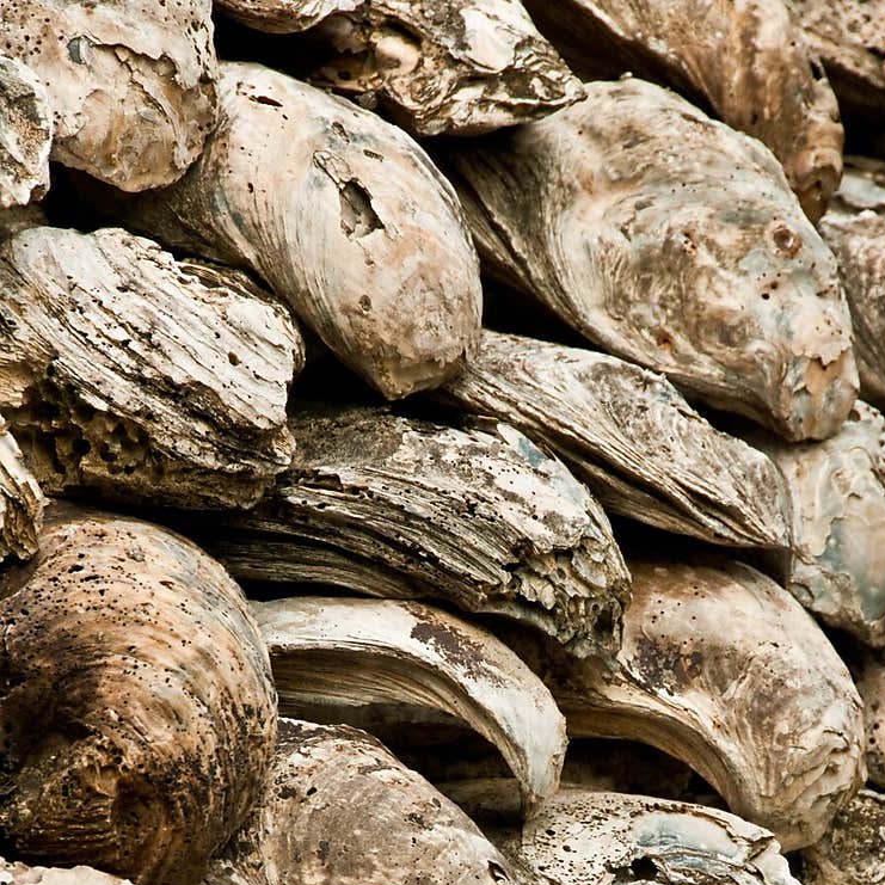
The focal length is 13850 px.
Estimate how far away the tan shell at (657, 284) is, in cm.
412.8
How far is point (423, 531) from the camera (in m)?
4.039
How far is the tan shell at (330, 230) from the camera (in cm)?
403.3
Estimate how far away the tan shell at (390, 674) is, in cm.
403.1
